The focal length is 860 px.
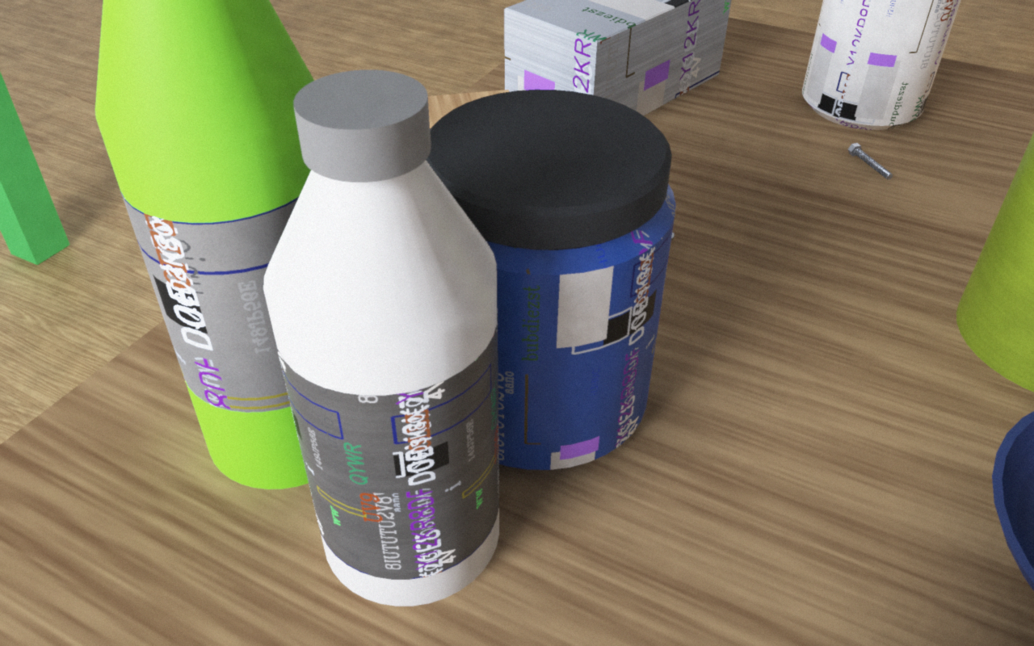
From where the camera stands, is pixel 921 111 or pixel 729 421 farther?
pixel 921 111

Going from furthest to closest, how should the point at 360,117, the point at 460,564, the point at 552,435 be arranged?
1. the point at 552,435
2. the point at 460,564
3. the point at 360,117

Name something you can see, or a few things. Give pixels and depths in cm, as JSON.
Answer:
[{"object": "jar", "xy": [565, 261], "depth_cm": 25.5}, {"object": "bottle", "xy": [388, 346], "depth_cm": 20.4}]

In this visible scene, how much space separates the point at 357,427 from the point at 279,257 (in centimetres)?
4.7

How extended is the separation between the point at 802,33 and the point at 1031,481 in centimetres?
43.1

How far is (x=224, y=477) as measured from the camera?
31.5cm

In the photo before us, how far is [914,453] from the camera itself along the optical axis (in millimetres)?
326

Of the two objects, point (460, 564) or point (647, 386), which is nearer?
point (460, 564)

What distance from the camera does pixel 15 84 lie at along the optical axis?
2.188m

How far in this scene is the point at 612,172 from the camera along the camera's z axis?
260 millimetres

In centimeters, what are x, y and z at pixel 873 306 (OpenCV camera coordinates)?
(16.2, -0.8, 39.3)

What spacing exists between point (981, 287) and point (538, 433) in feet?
0.672

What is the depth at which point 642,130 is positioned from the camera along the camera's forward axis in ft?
0.919

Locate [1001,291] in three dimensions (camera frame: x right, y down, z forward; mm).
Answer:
(196, -13, 349)

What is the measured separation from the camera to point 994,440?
0.332 metres

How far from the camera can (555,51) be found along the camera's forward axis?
0.487 m

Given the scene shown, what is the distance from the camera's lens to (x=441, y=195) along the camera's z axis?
210 millimetres

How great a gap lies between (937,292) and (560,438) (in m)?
0.213
